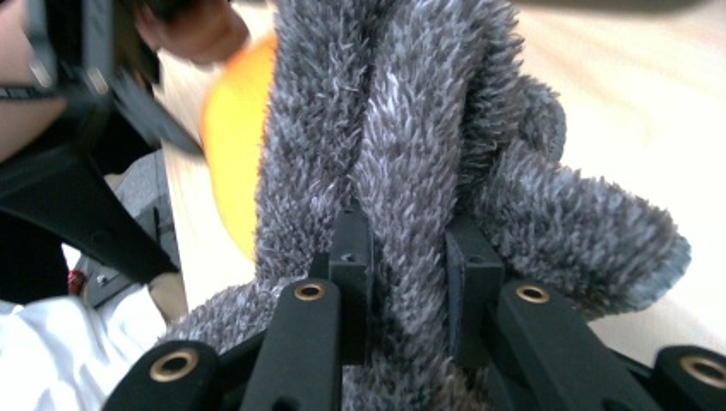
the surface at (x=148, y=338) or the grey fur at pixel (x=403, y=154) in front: the grey fur at pixel (x=403, y=154)
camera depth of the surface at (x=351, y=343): 75 millimetres
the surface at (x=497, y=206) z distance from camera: 88 millimetres
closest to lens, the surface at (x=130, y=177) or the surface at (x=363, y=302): the surface at (x=363, y=302)
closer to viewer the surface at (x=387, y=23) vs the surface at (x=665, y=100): the surface at (x=387, y=23)
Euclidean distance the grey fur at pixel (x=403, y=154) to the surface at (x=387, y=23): 29 millimetres
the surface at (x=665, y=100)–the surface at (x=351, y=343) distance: 200 millimetres
